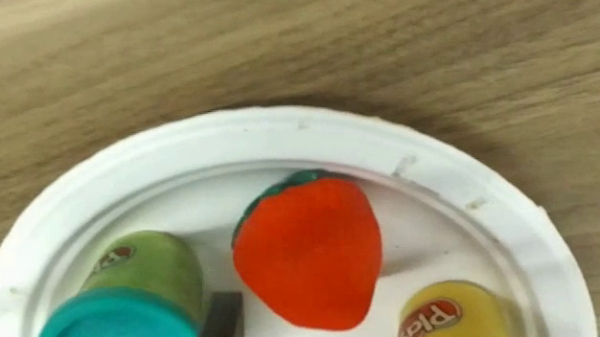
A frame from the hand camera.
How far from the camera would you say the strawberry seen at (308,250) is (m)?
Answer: about 0.20 metres
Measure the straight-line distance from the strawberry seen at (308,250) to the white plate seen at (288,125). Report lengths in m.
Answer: about 0.04 metres
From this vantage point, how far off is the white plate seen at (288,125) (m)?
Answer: about 0.20 metres
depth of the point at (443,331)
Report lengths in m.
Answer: about 0.22 metres
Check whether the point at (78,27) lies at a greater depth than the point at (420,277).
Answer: no
